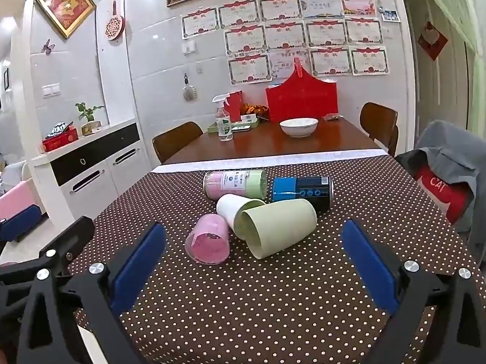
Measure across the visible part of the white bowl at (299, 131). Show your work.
True size ≈ 12.7 cm
Edges: (282, 129), (316, 126)
Apparent size = √((316 − 282)² + (129 − 126)²) = 34 px
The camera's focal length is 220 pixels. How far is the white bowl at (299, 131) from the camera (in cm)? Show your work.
Depth = focal length × true size / apparent size = 220 × 12.7 / 34 = 82.2 cm
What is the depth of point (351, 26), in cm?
113.7
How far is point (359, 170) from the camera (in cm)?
49.1
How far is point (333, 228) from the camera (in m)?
0.334
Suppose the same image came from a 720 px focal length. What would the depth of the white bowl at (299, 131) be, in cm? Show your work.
Depth = focal length × true size / apparent size = 720 × 12.7 / 34 = 268.9 cm
